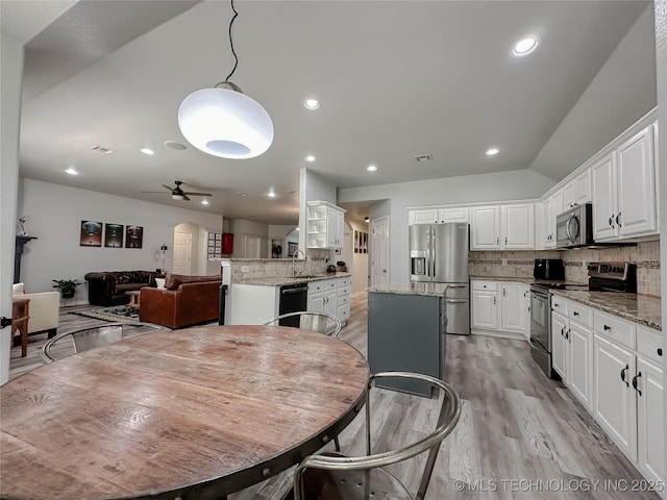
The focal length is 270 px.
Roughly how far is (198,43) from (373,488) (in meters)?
2.85

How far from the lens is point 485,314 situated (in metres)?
4.35

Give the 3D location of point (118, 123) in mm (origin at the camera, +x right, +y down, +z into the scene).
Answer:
(-2642, -1554, 3320)

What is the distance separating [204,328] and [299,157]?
3.31 m

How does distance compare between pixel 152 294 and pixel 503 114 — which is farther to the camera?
pixel 152 294

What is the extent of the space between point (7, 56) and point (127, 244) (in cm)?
723

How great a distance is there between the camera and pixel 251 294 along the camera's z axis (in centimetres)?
343

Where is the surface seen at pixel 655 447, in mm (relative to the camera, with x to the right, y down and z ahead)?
(1605, 986, 1351)

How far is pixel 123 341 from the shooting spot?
1.45 metres

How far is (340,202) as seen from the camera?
635 cm

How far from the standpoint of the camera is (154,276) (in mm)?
7363

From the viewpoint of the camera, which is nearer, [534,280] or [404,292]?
[404,292]

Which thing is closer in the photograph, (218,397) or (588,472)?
(218,397)

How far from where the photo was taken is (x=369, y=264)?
21.7 feet

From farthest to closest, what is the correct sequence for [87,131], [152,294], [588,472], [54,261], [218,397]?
[54,261] > [152,294] > [87,131] > [588,472] > [218,397]

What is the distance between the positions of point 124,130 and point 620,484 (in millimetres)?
5537

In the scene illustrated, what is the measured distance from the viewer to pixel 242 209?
927 centimetres

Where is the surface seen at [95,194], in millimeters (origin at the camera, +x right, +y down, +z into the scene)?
(-6091, -1426, 6918)

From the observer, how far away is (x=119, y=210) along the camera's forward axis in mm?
7398

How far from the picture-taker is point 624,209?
6.82 ft

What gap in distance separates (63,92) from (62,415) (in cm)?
341

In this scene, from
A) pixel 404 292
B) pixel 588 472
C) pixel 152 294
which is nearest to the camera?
pixel 588 472

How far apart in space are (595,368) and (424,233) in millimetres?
3011
